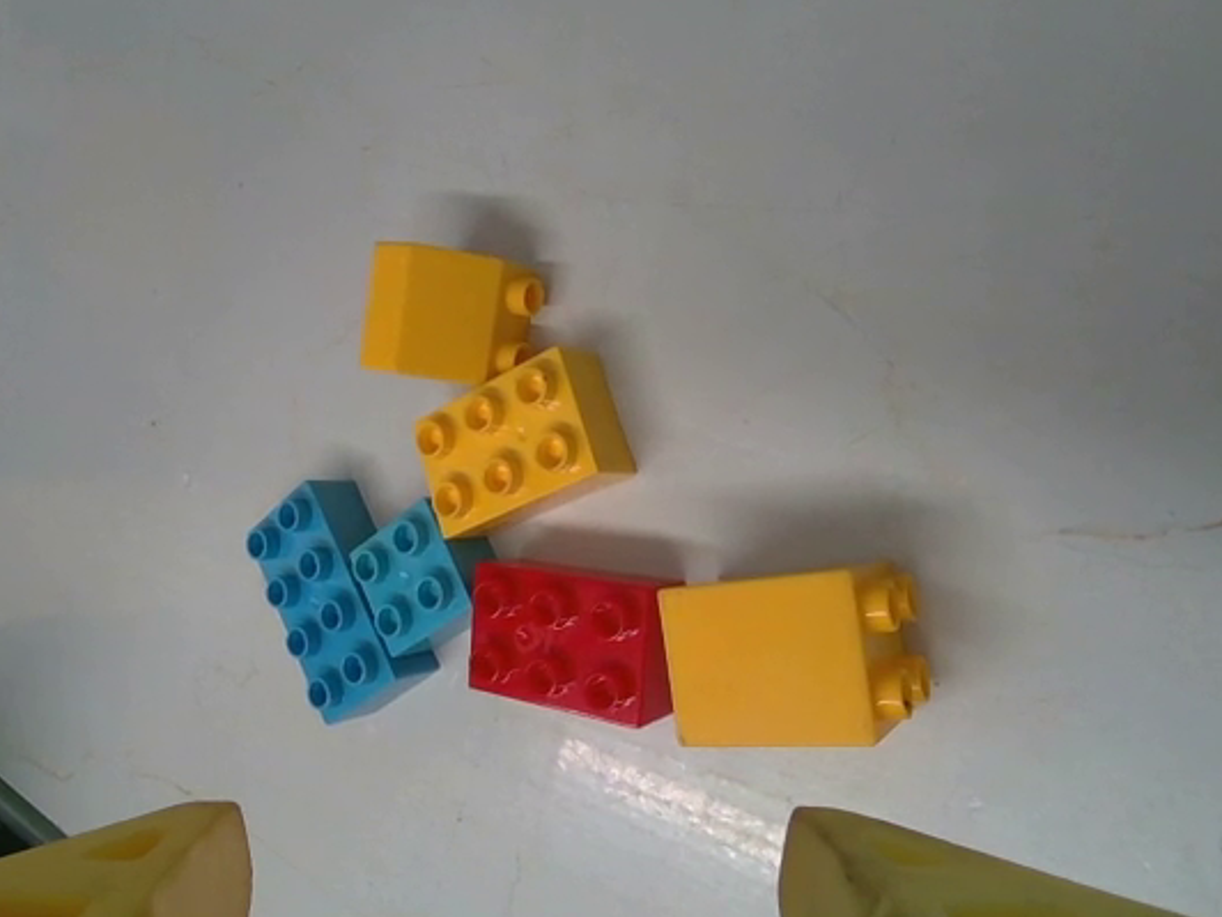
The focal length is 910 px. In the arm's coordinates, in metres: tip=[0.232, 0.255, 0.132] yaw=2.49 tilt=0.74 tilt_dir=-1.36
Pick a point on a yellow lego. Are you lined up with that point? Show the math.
Yellow lego: at (786, 658)
Spot straight below the gripper: (789, 705)
Gap right in the image ≈ 0.000 m
Gap up in the image ≈ 0.009 m
Image right, in the arm's axes = (cos(yaw), sin(yaw)) = (cos(2.49), sin(2.49)) = (-0.795, 0.606)
Image up, in the arm's axes = (-sin(yaw), cos(yaw)) = (-0.606, -0.795)
Move = gap right · image right + gap up · image up = 0.000 · (-0.795, 0.606) + 0.009 · (-0.606, -0.795) = (-0.005, -0.007) m
New position = tip + move = (0.232, 0.255) + (-0.005, -0.007) = (0.227, 0.248) m
Distance to move = √((-0.005)² + (-0.007)²) = 0.009 m
Lined up (within 0.02 m)? 0.009 < 0.02, so yes
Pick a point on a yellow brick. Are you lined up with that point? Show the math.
Yellow brick: at (449, 313)
Spot straight below the gripper: (789, 705)
Gap right in the image ≈ -0.086 m
Gap up in the image ≈ 0.084 m
Image right, in the arm's axes = (cos(yaw), sin(yaw)) = (cos(2.49), sin(2.49)) = (-0.795, 0.606)
Image up, in the arm's axes = (-sin(yaw), cos(yaw)) = (-0.606, -0.795)
Move = gap right · image right + gap up · image up = -0.086 · (-0.795, 0.606) + 0.084 · (-0.606, -0.795) = (0.017, -0.119) m
New position = tip + move = (0.232, 0.255) + (0.017, -0.119) = (0.249, 0.136) m
Distance to move = √(0.017² + (-0.119)²) = 0.120 m
Lined up (within 0.02 m)? 0.120 ≥ 0.02, so no
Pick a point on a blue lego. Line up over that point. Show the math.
Blue lego: at (302, 548)
Spot straight below the gripper: (789, 705)
Gap right in the image ≈ -0.144 m
Gap up in the image ≈ 0.026 m
Image right, in the arm's axes = (cos(yaw), sin(yaw)) = (cos(2.49), sin(2.49)) = (-0.795, 0.606)
Image up, in the arm's axes = (-sin(yaw), cos(yaw)) = (-0.606, -0.795)
Move = gap right · image right + gap up · image up = -0.144 · (-0.795, 0.606) + 0.026 · (-0.606, -0.795) = (0.099, -0.108) m
New position = tip + move = (0.232, 0.255) + (0.099, -0.108) = (0.331, 0.147) m
Distance to move = √(0.099² + (-0.108)²) = 0.147 m
Lined up before the move (within 0.02 m)? 0.147 ≥ 0.02, so no
